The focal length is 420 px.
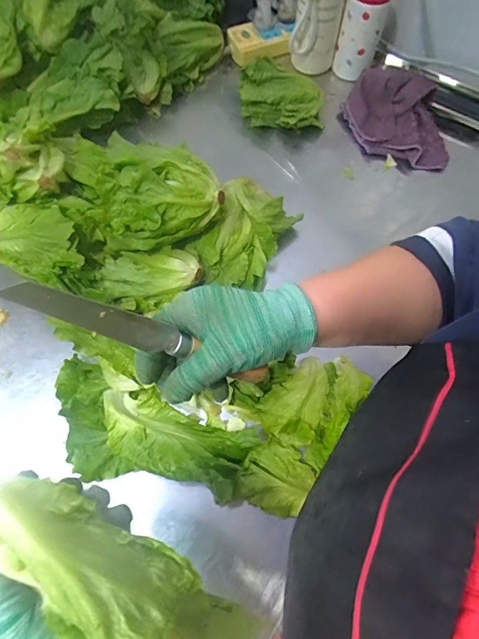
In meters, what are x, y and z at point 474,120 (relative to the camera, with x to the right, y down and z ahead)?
(0.407, -0.344, 0.720)

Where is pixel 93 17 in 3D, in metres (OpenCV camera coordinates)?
(-0.233, -0.480, 0.663)

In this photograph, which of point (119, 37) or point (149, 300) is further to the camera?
point (119, 37)

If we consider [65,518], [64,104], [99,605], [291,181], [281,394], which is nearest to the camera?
[99,605]

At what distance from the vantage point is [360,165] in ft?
2.207

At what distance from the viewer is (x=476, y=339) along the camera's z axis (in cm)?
25.3

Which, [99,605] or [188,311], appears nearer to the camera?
[99,605]

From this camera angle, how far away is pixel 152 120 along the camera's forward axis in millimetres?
719

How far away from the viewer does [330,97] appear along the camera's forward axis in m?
0.751

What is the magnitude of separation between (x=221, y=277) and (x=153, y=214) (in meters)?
0.113

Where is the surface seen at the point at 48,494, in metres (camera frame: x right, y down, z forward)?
(-0.112, 0.103, 0.244)

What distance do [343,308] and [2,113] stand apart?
59.3 centimetres

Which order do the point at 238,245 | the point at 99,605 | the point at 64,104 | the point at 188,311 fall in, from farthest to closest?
the point at 64,104 → the point at 238,245 → the point at 188,311 → the point at 99,605

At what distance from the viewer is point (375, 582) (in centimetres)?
21.4

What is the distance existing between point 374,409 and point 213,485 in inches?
8.33

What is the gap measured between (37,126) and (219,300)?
398 millimetres

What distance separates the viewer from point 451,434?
23.8 cm

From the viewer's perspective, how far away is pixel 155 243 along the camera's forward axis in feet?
1.695

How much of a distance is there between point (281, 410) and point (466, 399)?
0.263 metres

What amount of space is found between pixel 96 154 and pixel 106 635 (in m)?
0.551

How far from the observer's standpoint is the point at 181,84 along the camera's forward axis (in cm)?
72.6

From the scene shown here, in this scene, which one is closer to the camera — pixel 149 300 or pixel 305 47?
pixel 149 300

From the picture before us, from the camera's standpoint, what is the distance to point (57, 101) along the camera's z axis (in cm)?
62.2
